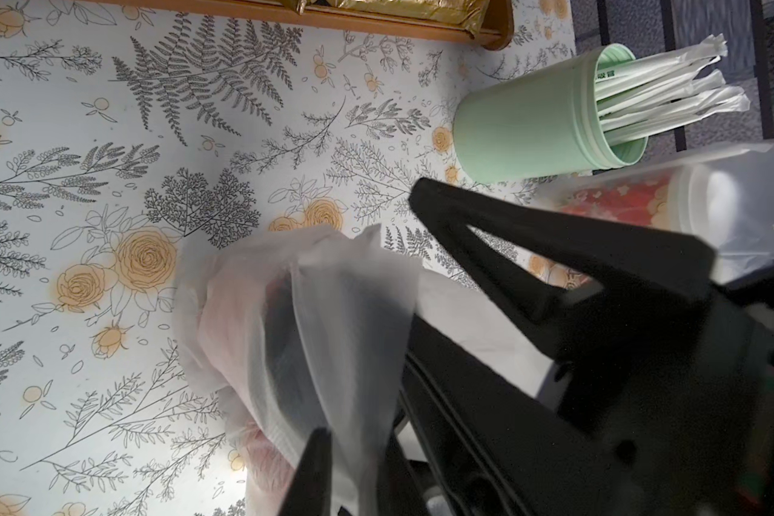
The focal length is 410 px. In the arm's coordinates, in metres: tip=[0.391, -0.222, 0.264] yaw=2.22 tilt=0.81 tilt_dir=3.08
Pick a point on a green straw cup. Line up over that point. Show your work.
Green straw cup: pixel (528, 131)
Where the gripper would land: (346, 444)
Gap right in the image ≈ 0.303 m
Gap up in the image ≈ 0.157 m
Image right, in the arm's axes = (cos(yaw), sin(yaw)) = (cos(2.22), sin(2.22)) = (-0.605, 0.797)
Image up, in the arm's axes = (-sin(yaw), cos(yaw)) = (-0.797, -0.605)
Move = gap right * image right + gap up * image up = 0.303 * (-0.605, 0.797) + 0.157 * (-0.797, -0.605) = (-0.308, 0.147) m
Goal = tip + move = (0.391, -0.222) + (-0.308, 0.147) = (0.083, -0.075) m
Distance to move = sqrt((-0.308)^2 + 0.147^2) = 0.341 m
Lined up before the move (within 0.02 m)? 0.341 >= 0.02, so no
